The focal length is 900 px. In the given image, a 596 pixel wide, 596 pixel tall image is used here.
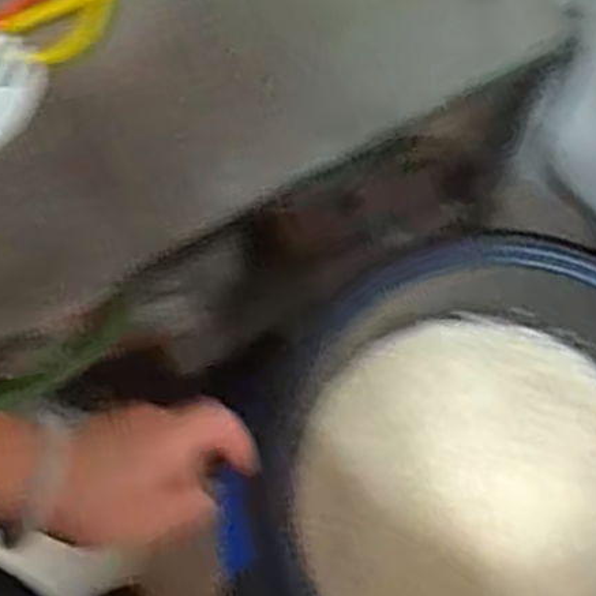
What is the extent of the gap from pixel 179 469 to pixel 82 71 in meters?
0.383

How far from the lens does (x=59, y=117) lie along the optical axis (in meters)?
0.759

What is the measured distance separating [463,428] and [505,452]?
4.0 centimetres

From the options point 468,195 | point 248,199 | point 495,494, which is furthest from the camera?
point 468,195

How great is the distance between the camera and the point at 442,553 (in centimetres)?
78.5

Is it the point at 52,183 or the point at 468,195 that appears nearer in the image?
the point at 52,183

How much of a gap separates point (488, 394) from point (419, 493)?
103 millimetres

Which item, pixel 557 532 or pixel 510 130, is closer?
pixel 557 532

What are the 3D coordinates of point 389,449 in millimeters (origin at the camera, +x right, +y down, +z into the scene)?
(79, 127, 802)

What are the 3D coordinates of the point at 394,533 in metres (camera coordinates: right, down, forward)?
(0.082, 0.194, 0.792)

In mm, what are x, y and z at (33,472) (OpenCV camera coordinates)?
(-141, 91, 504)

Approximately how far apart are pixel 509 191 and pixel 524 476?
0.378 meters

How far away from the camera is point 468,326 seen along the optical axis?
32.85 inches

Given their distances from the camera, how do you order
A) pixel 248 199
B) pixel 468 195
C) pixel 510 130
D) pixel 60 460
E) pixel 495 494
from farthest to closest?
pixel 468 195 > pixel 510 130 > pixel 495 494 > pixel 248 199 > pixel 60 460

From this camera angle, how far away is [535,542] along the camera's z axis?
0.777m

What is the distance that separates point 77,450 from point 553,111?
61.3 cm

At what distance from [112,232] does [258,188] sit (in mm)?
123

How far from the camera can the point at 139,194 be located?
29.20 inches

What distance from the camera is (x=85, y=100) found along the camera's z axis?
77.1cm

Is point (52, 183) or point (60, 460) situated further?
point (52, 183)

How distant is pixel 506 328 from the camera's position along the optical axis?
2.728 feet

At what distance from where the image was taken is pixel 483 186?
1042 millimetres

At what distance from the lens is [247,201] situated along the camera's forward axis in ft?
2.341
